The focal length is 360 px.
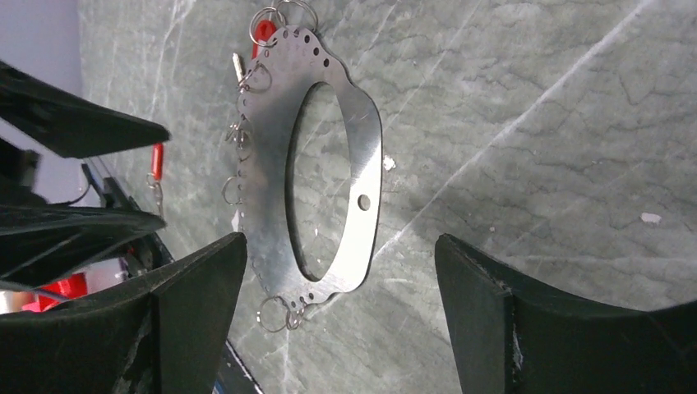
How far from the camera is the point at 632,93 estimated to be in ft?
0.339

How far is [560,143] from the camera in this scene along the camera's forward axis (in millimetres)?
118

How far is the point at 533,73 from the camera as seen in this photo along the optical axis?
12.1 cm

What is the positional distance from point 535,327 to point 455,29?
0.114 metres

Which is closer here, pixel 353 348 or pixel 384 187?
pixel 384 187

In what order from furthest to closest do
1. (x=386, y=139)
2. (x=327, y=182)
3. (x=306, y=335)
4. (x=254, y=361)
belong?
(x=254, y=361) → (x=306, y=335) → (x=327, y=182) → (x=386, y=139)

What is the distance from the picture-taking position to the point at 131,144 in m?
0.241

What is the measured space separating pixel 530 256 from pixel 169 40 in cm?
34.1

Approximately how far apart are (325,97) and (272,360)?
199mm

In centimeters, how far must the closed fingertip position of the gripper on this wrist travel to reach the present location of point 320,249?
6.5

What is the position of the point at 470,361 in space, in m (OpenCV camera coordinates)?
(0.033, 0.048, 0.102)

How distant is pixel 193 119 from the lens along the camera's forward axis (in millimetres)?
306

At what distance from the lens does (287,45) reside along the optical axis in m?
0.207

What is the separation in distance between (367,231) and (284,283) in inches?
3.43

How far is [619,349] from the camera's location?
0.160 feet

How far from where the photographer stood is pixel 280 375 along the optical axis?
263 millimetres

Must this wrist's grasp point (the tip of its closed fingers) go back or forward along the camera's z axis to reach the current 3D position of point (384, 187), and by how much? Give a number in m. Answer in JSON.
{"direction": "forward", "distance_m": 0.023}

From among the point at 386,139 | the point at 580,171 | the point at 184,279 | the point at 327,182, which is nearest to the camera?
the point at 184,279

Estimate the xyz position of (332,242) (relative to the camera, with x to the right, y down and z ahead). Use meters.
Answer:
(-0.013, 0.027, 0.203)

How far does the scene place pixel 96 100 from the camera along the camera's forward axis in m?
0.529

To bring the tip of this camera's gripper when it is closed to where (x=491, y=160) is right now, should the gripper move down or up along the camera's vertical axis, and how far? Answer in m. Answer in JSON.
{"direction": "up", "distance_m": 0.032}

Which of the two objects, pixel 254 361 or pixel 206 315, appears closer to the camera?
pixel 206 315

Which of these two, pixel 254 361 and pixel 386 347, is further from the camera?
pixel 254 361

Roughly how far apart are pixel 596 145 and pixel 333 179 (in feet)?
0.400

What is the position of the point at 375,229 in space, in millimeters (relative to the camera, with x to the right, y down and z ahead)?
(10, 17, 179)

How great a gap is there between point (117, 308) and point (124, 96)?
452 mm

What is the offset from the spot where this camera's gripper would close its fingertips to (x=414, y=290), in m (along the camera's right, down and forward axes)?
(0.034, 0.026, 0.018)
